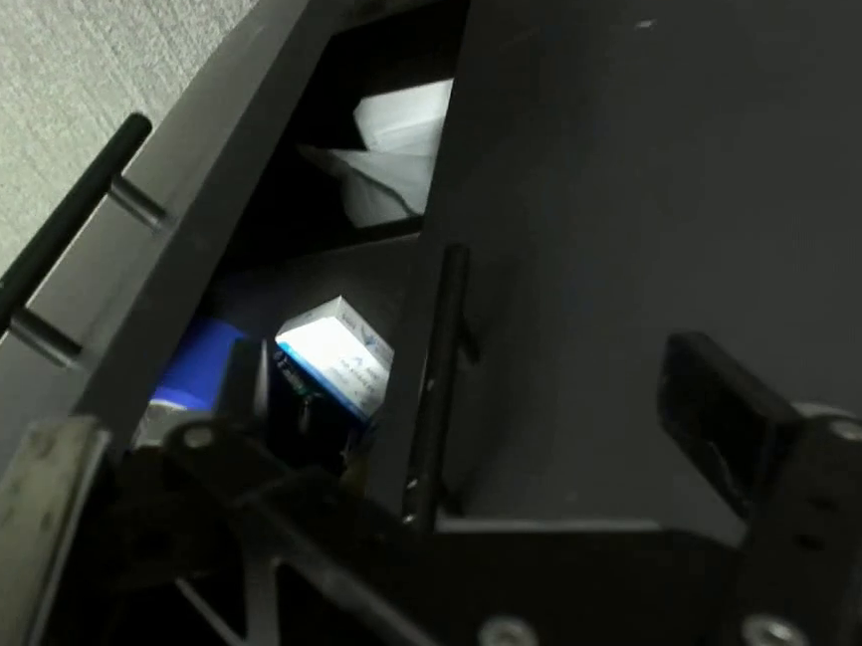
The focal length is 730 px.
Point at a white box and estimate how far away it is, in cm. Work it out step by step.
Position in the image: (326, 338)
Edges: (318, 380), (370, 327)
Span in pixels = √((370 − 318)² + (380 − 327)²) = 74 px
Physical span ≈ 5.6 cm
Distance = focal length × physical span ÷ span in pixels = 730 × 5.6 ÷ 74 = 55.2 cm
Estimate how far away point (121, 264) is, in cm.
28.6
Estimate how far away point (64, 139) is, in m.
1.140
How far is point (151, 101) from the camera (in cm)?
105.5
